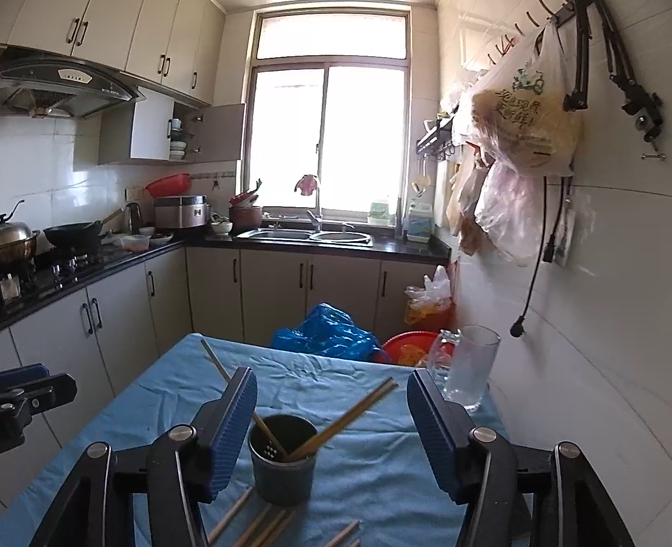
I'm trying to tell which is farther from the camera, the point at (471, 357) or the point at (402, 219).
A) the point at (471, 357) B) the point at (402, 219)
B) the point at (402, 219)

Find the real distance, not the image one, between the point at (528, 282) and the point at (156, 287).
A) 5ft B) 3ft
A) 5ft

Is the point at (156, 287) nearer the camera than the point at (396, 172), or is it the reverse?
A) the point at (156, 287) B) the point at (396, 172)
A) the point at (156, 287)

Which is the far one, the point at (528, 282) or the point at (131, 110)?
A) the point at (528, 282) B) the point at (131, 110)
B) the point at (131, 110)

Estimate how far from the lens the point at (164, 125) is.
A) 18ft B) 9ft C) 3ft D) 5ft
D) 5ft

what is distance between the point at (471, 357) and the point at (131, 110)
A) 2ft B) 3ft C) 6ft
C) 6ft

